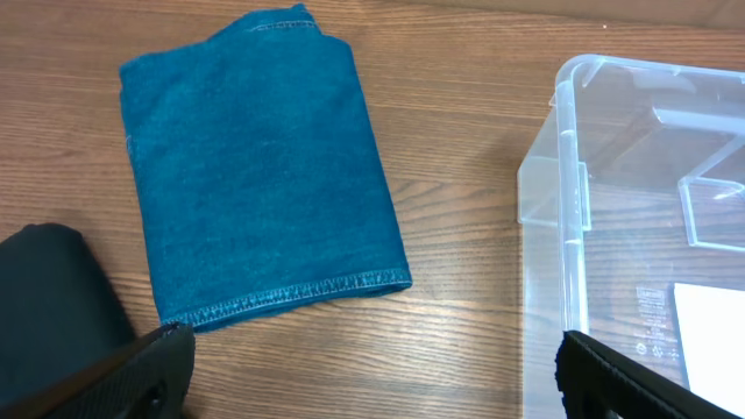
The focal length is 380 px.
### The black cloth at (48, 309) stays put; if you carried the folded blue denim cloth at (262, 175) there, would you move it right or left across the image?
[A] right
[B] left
[B]

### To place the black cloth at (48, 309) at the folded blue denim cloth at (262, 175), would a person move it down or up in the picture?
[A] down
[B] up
[B]

